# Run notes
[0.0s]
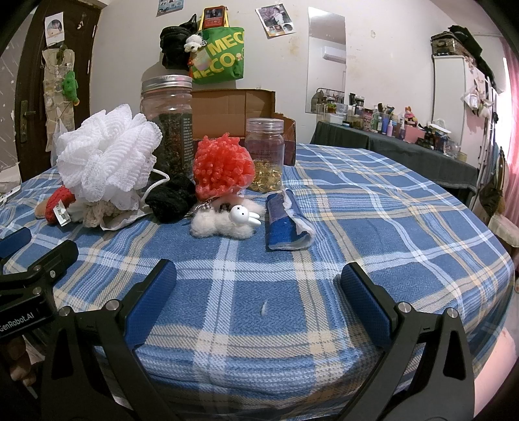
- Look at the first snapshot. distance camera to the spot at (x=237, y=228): 0.140 metres
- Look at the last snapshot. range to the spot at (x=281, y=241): 0.129 metres
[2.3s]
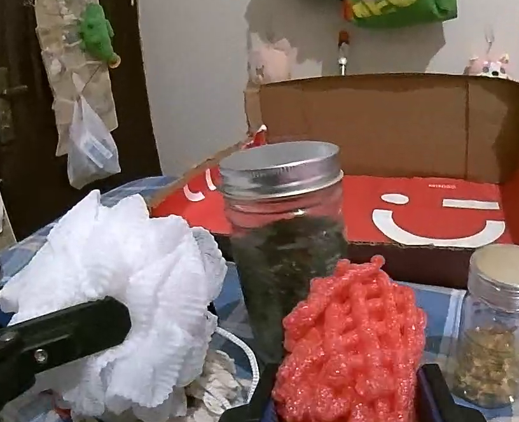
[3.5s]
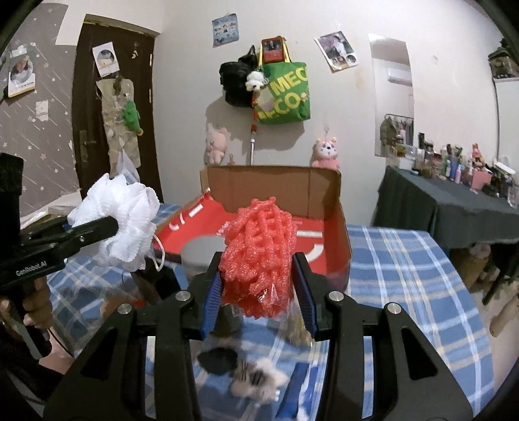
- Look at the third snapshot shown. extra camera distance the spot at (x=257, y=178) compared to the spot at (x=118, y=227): 0.374 metres
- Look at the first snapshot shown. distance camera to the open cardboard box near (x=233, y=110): 0.497 metres
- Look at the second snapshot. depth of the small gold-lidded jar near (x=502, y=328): 0.145 metres
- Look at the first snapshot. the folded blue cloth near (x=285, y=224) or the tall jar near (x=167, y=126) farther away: the tall jar
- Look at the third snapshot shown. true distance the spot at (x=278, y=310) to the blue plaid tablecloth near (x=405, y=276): 0.334 metres
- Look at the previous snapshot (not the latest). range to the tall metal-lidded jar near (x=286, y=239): 0.170 metres
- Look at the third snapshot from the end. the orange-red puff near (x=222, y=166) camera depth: 0.149 metres
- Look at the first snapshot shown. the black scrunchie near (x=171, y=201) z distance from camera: 0.148 metres
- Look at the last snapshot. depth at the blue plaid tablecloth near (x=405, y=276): 0.283 metres
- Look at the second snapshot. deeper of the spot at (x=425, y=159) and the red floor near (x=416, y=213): the spot at (x=425, y=159)
